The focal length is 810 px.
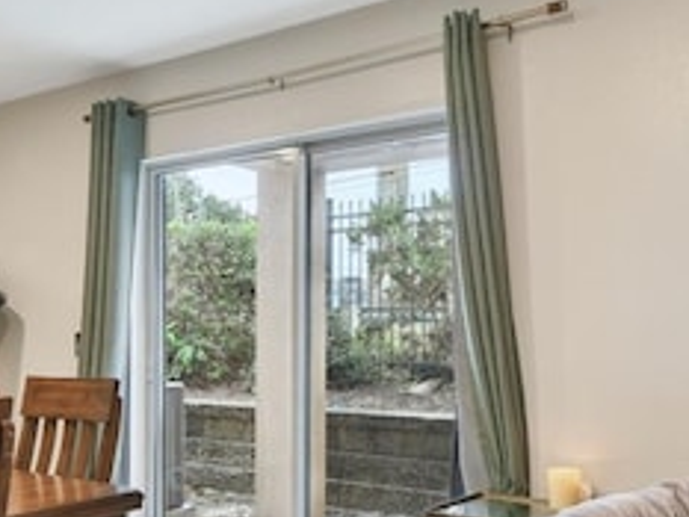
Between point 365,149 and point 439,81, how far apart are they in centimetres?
47

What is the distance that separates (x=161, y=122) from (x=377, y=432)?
6.02 feet

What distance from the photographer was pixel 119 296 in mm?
3890

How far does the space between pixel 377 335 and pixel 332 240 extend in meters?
0.46

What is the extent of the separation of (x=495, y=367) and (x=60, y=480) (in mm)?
1461

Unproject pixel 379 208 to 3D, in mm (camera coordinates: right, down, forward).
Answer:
(145, -203, 3455)

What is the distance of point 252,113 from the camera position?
368cm

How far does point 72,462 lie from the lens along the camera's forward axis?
2.41 metres

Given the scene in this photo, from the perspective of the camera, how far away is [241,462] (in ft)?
12.6

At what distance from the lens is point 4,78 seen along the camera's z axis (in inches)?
167

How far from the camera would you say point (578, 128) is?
2.80 m

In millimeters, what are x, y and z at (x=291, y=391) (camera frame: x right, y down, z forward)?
(-240, 596, 3565)

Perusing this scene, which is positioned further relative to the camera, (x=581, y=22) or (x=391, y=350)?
(x=391, y=350)

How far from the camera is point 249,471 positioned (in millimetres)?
3797

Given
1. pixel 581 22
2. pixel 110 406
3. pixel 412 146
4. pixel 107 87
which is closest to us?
pixel 110 406

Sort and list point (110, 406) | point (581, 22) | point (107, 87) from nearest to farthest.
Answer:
point (110, 406)
point (581, 22)
point (107, 87)

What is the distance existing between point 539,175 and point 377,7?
3.29 feet

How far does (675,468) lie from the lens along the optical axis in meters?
2.52

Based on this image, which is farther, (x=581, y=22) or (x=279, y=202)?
(x=279, y=202)

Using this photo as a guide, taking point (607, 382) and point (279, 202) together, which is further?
point (279, 202)

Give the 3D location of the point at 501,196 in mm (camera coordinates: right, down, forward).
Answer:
(546, -210, 2890)

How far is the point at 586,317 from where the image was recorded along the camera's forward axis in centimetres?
273

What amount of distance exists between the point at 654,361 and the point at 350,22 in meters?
1.79
